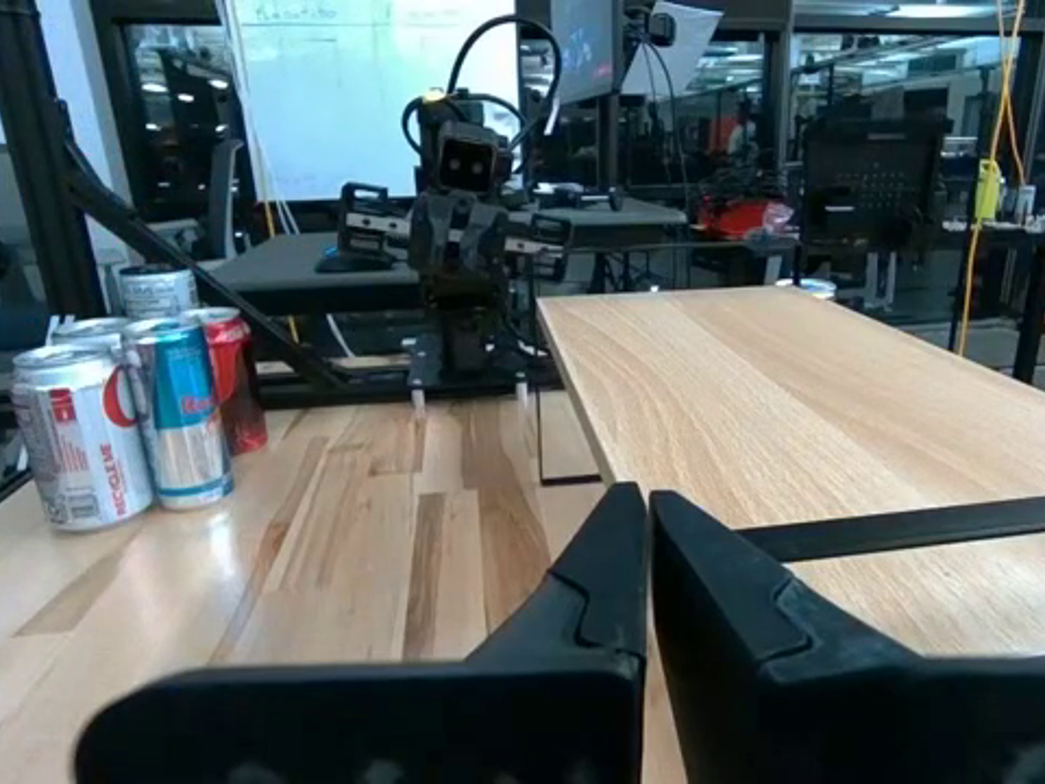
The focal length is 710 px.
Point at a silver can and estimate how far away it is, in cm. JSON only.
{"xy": [75, 417], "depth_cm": 45.8}
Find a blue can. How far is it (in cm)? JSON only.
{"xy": [162, 340], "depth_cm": 49.3}
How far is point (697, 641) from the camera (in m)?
0.076
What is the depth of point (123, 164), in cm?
328.3
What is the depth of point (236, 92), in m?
2.879
